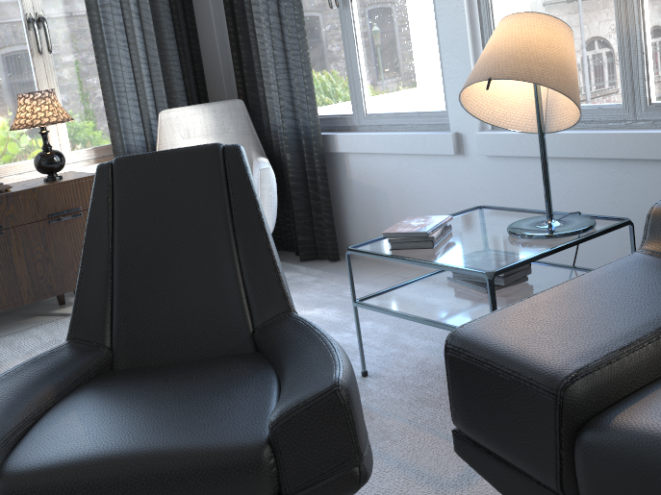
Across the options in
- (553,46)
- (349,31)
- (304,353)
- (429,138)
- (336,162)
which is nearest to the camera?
(304,353)

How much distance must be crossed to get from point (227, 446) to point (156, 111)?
3.04 m

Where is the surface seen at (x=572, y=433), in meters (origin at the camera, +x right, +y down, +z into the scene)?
(0.41, 0.31, 1.49)

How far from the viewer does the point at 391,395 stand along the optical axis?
2.49m

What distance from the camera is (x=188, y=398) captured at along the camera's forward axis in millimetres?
1707

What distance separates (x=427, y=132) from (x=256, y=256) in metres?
1.65

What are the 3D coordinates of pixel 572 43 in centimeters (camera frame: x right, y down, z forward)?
(64, -54, 224)

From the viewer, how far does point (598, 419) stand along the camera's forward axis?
146cm

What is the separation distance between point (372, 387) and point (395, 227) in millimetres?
481

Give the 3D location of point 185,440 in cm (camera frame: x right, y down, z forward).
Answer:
(-26, 34, 153)

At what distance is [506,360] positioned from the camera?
1568 mm

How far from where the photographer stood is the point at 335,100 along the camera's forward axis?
402 centimetres

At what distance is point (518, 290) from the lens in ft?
8.18

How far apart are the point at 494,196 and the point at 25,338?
2006 mm

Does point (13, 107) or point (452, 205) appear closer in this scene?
point (452, 205)

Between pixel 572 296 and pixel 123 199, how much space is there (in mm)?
1061

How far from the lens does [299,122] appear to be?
402cm

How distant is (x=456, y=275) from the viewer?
2625 mm

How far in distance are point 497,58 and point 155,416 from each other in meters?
1.24

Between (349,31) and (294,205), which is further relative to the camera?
(294,205)

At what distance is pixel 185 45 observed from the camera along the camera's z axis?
171 inches

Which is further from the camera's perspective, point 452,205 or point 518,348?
point 452,205

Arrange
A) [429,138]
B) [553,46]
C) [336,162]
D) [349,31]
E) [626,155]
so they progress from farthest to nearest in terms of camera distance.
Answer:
[336,162], [349,31], [429,138], [626,155], [553,46]
